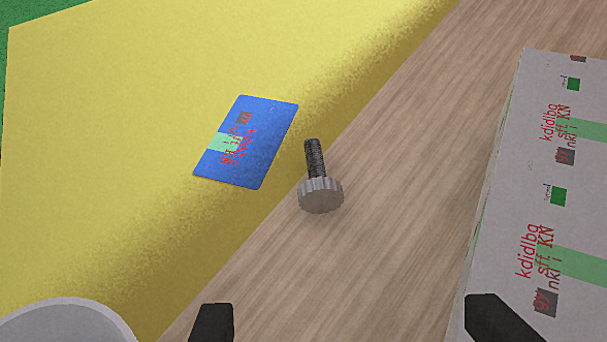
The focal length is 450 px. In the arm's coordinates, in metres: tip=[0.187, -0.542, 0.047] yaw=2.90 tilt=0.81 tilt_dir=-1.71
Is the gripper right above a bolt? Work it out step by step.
Bolt: at (319, 187)
Spot straight below the gripper: below the image
Gap right in the image ≈ -0.006 m
Gap up in the image ≈ 0.111 m
Image right, in the arm's axes = (cos(yaw), sin(yaw)) = (cos(2.90), sin(2.90)) = (-0.971, 0.239)
Image up, in the arm's axes = (-sin(yaw), cos(yaw)) = (-0.239, -0.971)
Move = gap right × image right + gap up × image up = -0.006 × (-0.971, 0.239) + 0.111 × (-0.239, -0.971) = (-0.021, -0.109) m
New position = tip + move = (0.187, -0.542) + (-0.021, -0.109) = (0.166, -0.651) m
Length of the move = √((-0.021)² + (-0.109)²) = 0.111 m
Lined up (within 0.02 m)? 0.111 ≥ 0.02, so no
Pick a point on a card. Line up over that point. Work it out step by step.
Card: at (247, 142)
Spot straight below the gripper: below the image
Gap right in the image ≈ -0.058 m
Gap up in the image ≈ 0.179 m
Image right, in the arm's axes = (cos(yaw), sin(yaw)) = (cos(2.90), sin(2.90)) = (-0.971, 0.239)
Image up, in the arm's axes = (-sin(yaw), cos(yaw)) = (-0.239, -0.971)
Move = gap right × image right + gap up × image up = -0.058 × (-0.971, 0.239) + 0.179 × (-0.239, -0.971) = (0.014, -0.188) m
New position = tip + move = (0.187, -0.542) + (0.014, -0.188) = (0.201, -0.730) m
Length of the move = √(0.014² + (-0.188)²) = 0.189 m
Lined up already (within 0.02 m)? 0.189 ≥ 0.02, so no
